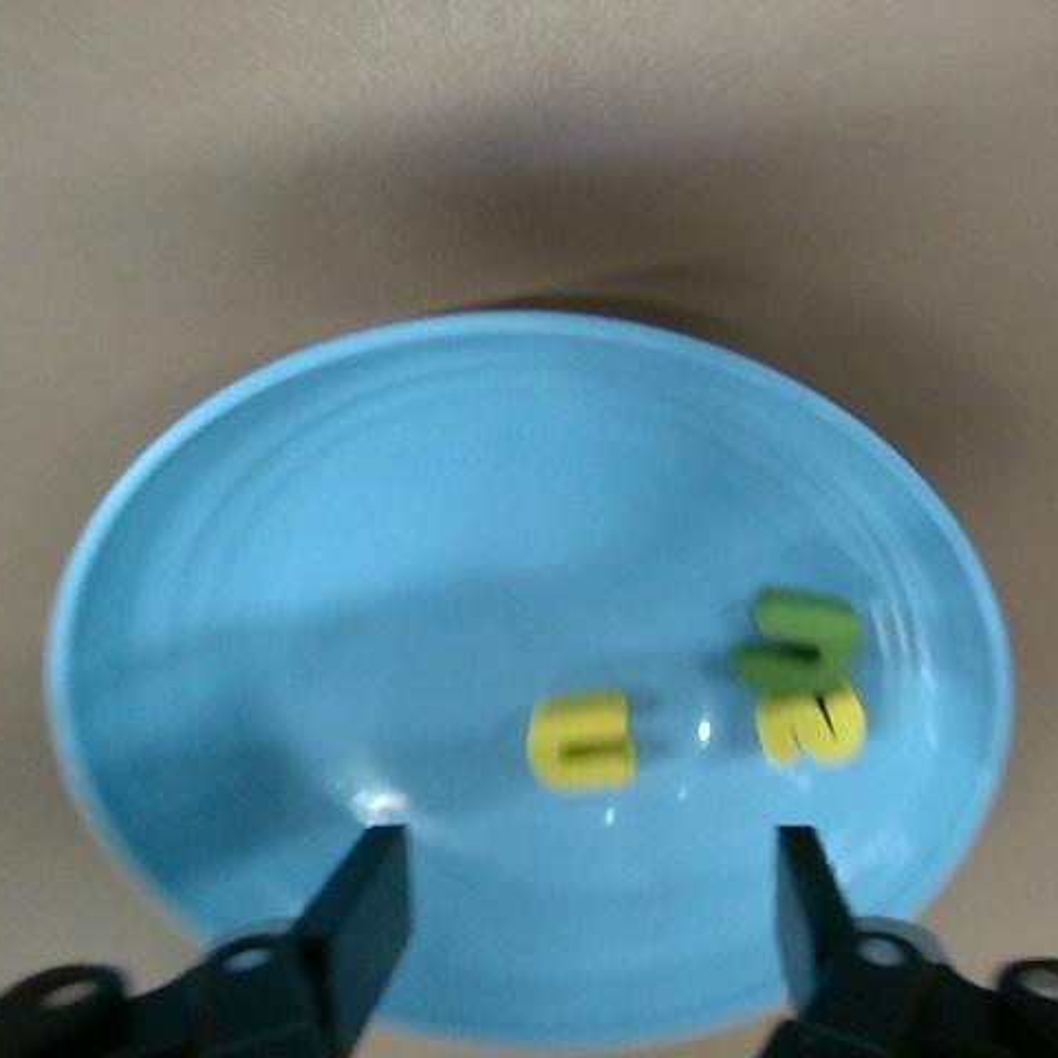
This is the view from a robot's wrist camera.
the blue plate at column 265, row 574 span across = 7.6 inches
